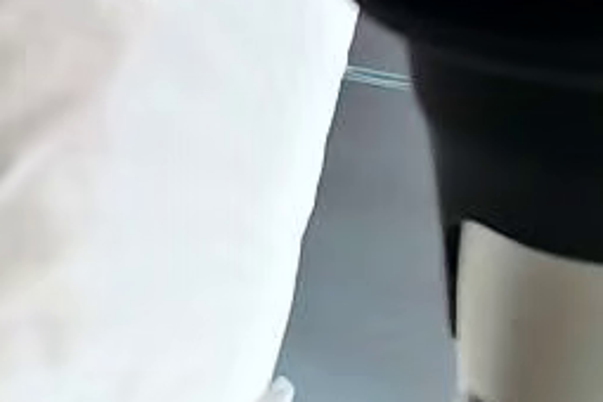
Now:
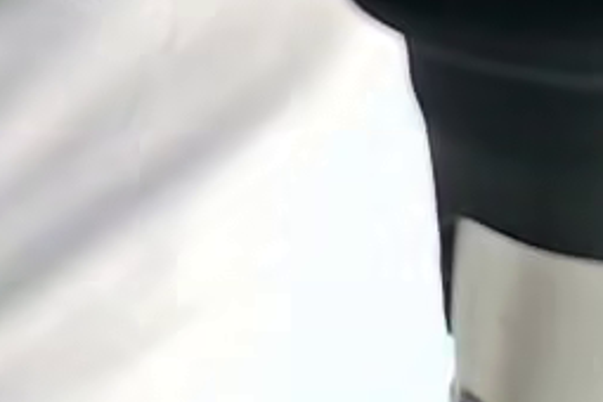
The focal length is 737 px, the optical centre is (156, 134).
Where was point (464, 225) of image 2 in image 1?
on the gripper
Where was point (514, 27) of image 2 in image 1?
on the gripper
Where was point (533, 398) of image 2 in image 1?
on the gripper
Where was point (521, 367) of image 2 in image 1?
on the gripper
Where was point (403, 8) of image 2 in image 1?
on the gripper
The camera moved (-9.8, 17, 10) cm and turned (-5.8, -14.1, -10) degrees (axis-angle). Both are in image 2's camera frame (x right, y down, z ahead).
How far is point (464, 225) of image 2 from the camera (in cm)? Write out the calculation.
Match in image 1: it moves with the camera, so can't triangulate
Estimated depth ~ 7.4 cm
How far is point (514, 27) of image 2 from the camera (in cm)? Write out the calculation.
Match in image 1: it moves with the camera, so can't triangulate
Estimated depth ~ 6.1 cm
